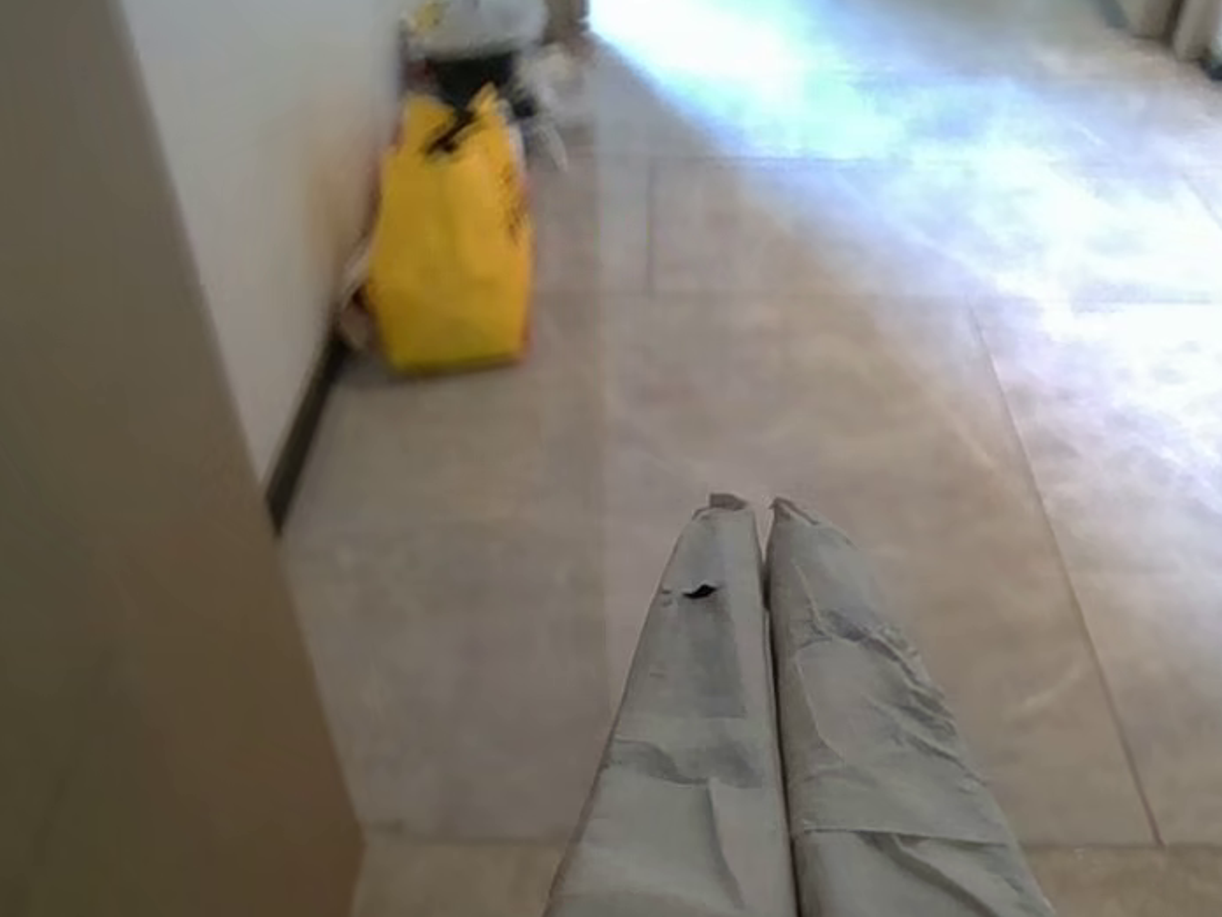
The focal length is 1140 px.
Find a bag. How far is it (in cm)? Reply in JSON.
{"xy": [450, 257], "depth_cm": 122.4}
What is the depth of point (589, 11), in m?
2.167
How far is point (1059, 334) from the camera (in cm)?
141.5
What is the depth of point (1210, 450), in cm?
124.5
